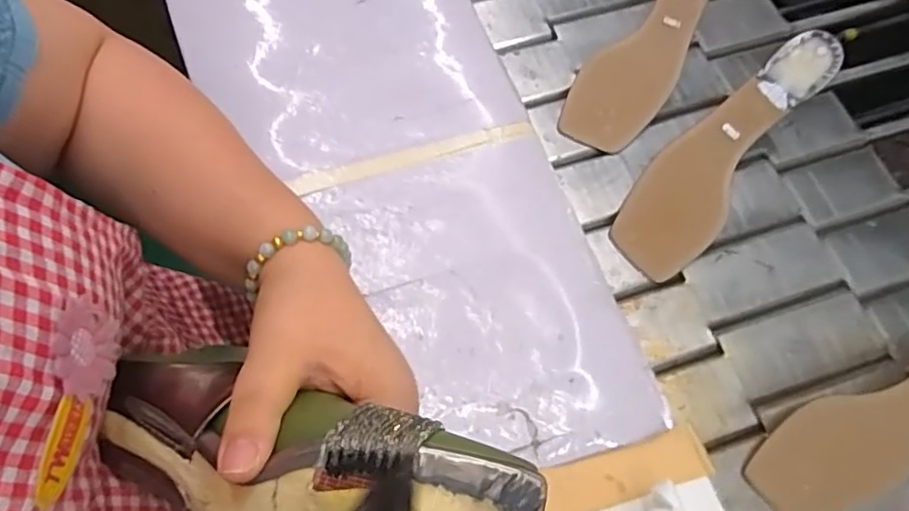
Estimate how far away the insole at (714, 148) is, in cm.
51.1
